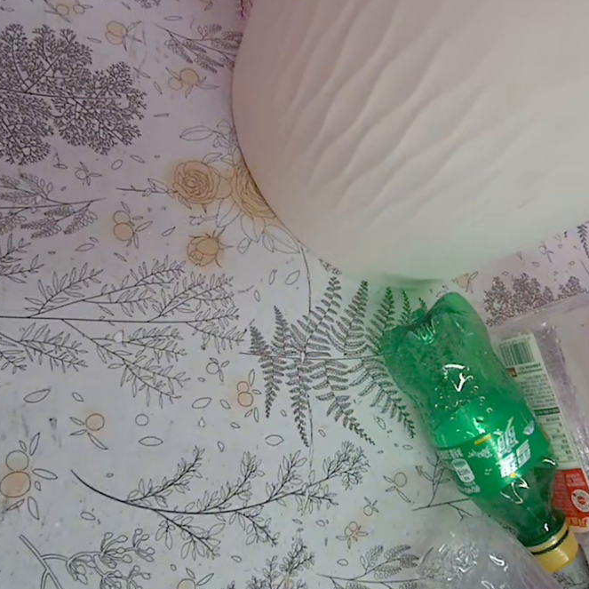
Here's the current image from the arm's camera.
Q: Is pulling the green bottle at (x=437, y=354) to the left in the photo a way to move it away from the yellow cap at (x=561, y=551)?
[1] no
[2] yes
A: [2] yes
Q: Would you need to subtract from the yellow cap at (x=561, y=551)'s x-coordinate to reach the centre's x?
[1] yes
[2] no
A: [1] yes
Q: Suppose a toy car drives from the green bottle at (x=437, y=354) straight to the photo's left side. Does it have to cross the middle of the photo?
[1] yes
[2] no
A: [1] yes
